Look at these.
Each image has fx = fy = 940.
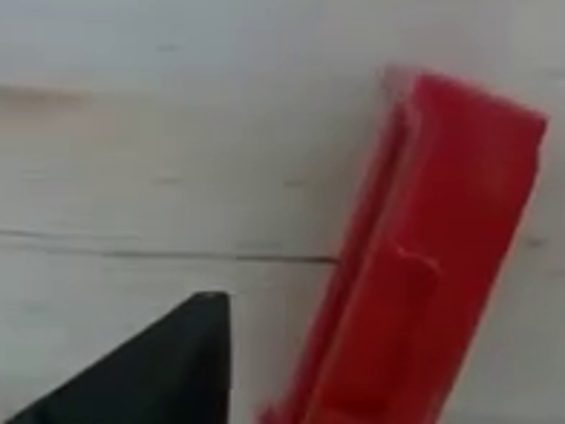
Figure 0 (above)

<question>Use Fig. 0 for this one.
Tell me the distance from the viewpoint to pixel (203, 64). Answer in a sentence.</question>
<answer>It's about 13.6 centimeters away.</answer>
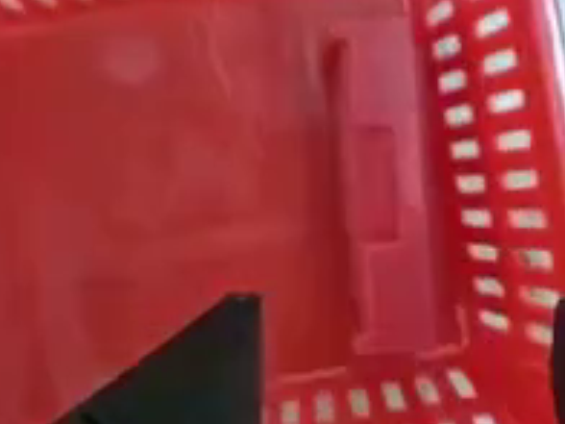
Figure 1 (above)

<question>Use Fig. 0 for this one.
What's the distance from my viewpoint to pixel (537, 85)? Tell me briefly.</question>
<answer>13.5 centimeters or so.</answer>
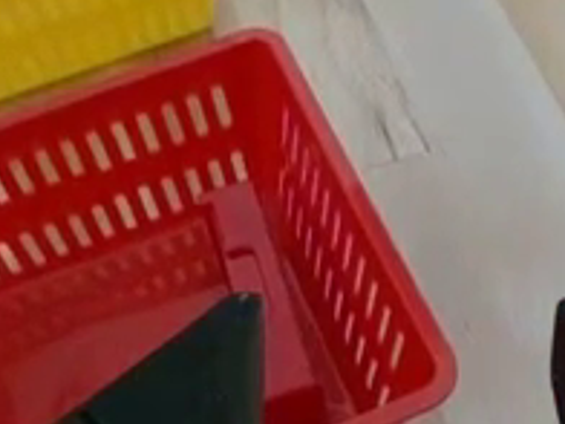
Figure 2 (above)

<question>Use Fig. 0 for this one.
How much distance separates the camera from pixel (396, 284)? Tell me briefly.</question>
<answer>Roughly 10.5 centimeters from the viewpoint.</answer>
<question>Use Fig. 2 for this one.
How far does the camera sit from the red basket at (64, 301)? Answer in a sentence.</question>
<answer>It's about 27.3 centimeters away.</answer>
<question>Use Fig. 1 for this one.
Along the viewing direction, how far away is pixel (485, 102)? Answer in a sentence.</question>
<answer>Pixel (485, 102) sits about 17.2 centimeters away.</answer>
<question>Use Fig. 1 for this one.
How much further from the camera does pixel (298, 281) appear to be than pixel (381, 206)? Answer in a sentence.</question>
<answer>My estimate is 3.5 centimeters.</answer>
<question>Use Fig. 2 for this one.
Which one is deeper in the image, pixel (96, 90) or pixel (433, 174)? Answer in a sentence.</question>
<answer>It's pixel (433, 174).</answer>
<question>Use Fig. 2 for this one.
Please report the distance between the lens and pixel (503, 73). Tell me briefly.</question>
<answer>30.2 centimeters.</answer>
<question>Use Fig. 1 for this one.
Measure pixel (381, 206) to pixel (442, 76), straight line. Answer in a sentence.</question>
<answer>That's roughly 3.9 centimeters.</answer>
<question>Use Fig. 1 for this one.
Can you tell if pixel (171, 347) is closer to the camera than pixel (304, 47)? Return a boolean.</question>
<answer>true</answer>
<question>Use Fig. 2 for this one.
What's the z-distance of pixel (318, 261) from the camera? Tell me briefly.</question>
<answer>24.8 centimeters from the camera.</answer>
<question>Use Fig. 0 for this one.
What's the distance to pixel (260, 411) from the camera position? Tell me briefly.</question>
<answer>Roughly 14.5 centimeters.</answer>
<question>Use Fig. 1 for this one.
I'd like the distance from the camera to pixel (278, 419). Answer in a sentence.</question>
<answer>The depth is 18.8 centimeters.</answer>
